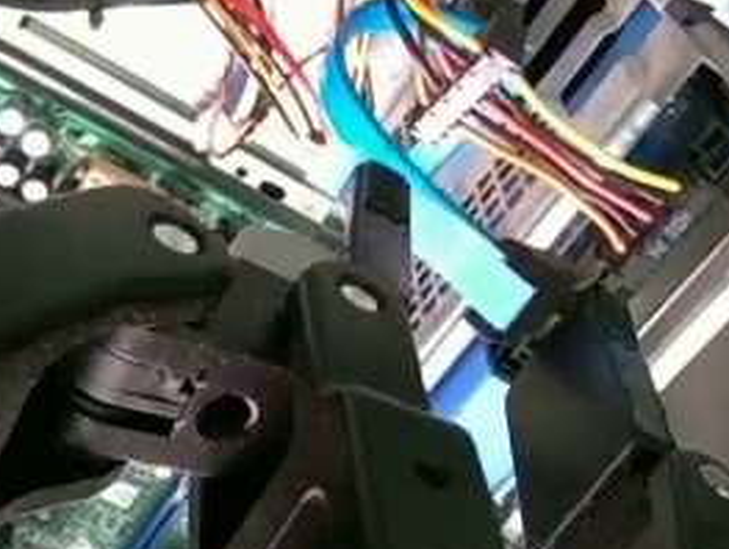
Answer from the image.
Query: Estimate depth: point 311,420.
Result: about 98 millimeters
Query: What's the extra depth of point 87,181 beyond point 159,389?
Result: about 235 millimeters
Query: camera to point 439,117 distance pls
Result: about 187 millimeters
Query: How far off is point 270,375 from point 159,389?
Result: about 10 millimeters
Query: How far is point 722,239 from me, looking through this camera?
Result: about 215 millimeters
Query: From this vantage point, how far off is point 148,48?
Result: about 340 millimeters
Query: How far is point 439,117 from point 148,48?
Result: about 176 millimeters
